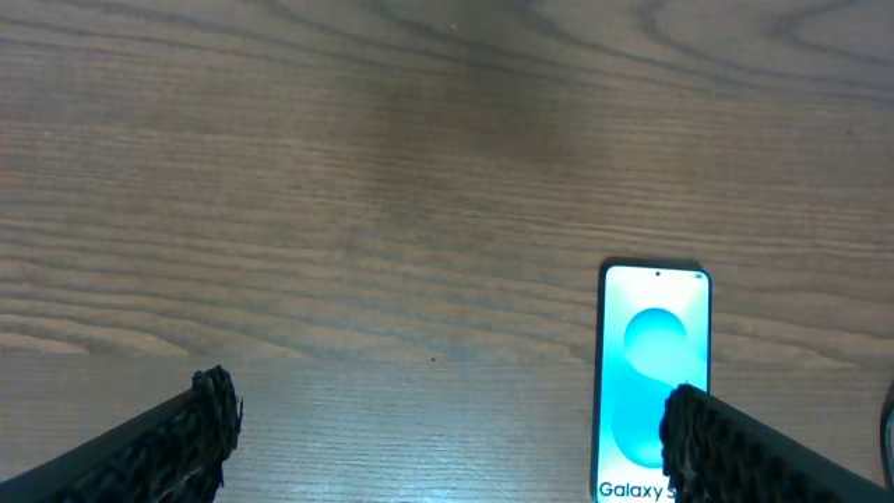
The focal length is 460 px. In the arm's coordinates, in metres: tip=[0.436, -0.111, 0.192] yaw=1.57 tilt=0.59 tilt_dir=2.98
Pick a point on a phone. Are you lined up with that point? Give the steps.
Phone: at (653, 337)
Spot straight below the gripper: (415, 341)
Offset right in the picture ~ 0.155 m
Offset up in the picture ~ 0.004 m
Picture right, in the arm's axes = (cos(yaw), sin(yaw)) = (cos(1.57), sin(1.57)) = (0.001, 1.000)
Picture up, in the arm's axes = (-sin(yaw), cos(yaw)) = (-1.000, 0.001)
Move = offset right * picture right + offset up * picture up = 0.155 * (0.001, 1.000) + 0.004 * (-1.000, 0.001) = (-0.004, 0.155) m
New position = tip + move = (0.436, -0.111) + (-0.004, 0.155) = (0.432, 0.044) m
Distance to move = sqrt((-0.004)**2 + 0.155**2) = 0.155 m
Lined up (within 0.02 m)? 0.155 >= 0.02, so no
